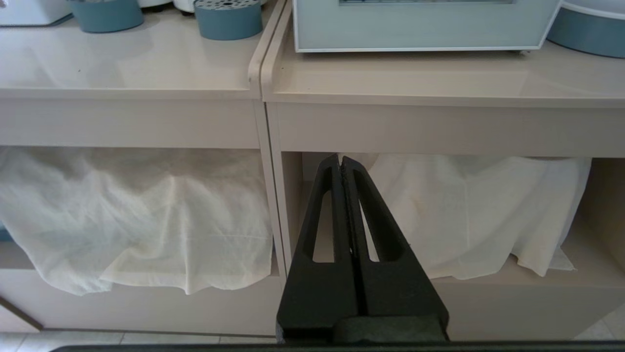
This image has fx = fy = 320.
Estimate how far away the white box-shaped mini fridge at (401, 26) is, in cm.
47.0
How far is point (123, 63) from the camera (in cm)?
49.5
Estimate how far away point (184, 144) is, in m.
0.497
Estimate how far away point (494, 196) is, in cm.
66.0
